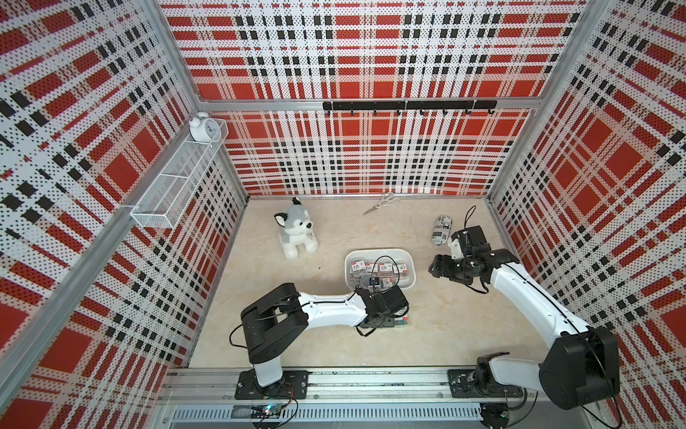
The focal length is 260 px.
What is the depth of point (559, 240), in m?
0.872
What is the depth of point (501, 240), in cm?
110.2
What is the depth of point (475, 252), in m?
0.654
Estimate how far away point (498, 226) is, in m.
1.154
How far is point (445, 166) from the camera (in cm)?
117.7
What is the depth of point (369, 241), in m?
1.083
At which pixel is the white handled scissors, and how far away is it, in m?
(388, 198), 1.226 m
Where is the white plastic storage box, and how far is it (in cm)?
(393, 267), 96.9 cm
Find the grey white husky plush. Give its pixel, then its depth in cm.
(296, 232), 91.7 cm
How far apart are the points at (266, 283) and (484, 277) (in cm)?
73.3
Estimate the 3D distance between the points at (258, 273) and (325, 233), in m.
0.301
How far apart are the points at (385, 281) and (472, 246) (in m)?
0.359
